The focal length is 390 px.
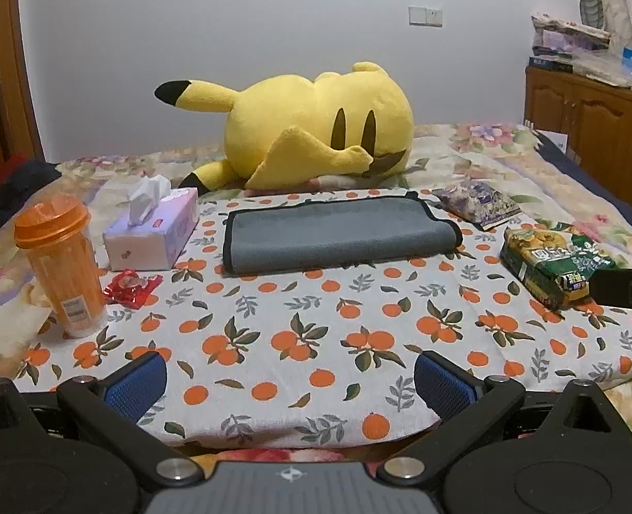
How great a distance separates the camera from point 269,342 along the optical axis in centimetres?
34.9

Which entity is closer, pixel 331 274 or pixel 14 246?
pixel 331 274

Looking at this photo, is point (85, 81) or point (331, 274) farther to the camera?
point (85, 81)

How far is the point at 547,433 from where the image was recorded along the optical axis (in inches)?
2.49

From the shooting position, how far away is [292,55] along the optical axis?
5.201 ft

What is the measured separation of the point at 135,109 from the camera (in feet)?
5.261

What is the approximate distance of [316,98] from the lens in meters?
0.718

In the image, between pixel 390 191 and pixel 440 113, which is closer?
pixel 390 191

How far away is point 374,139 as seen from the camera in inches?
28.17

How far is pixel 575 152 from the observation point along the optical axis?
1.436 m

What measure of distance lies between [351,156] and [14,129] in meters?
1.654

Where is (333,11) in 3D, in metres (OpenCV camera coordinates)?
(0.095, -1.110, 1.496)

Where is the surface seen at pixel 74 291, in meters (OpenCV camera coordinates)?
(-0.236, 0.033, 0.326)

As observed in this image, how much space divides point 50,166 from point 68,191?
0.679 ft

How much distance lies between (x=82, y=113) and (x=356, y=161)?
5.223 feet

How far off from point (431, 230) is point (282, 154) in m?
0.301

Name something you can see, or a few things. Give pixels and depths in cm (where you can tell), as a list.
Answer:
- yellow plush (314, 129)
- tissue box (151, 232): 44.0 cm
- orange-print cloth (290, 342): 34.9 cm
- orange cup (64, 264): 30.8 cm
- red wrapper (128, 288): 40.6 cm

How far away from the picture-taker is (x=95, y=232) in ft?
2.010
